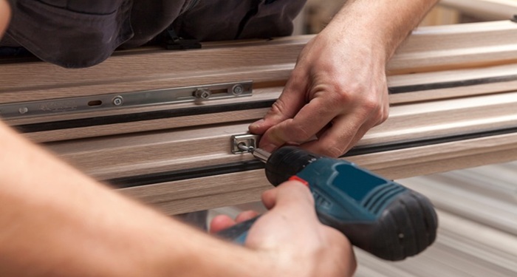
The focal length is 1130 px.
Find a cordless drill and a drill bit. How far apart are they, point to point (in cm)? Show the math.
Cordless drill: pixel (353, 203), depth ~ 94.5 cm
Drill bit: pixel (255, 152), depth ~ 117.0 cm
Difference in the image plane ~ 9.2 cm
Depth difference = 117.0 - 94.5 = 22.5 cm
Total distance = sqrt(difference in the image plane**2 + depth difference**2) = sqrt(9.2**2 + 22.5**2) = 24.3 cm
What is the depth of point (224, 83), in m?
1.184
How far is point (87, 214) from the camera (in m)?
0.814
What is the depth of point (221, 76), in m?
1.181
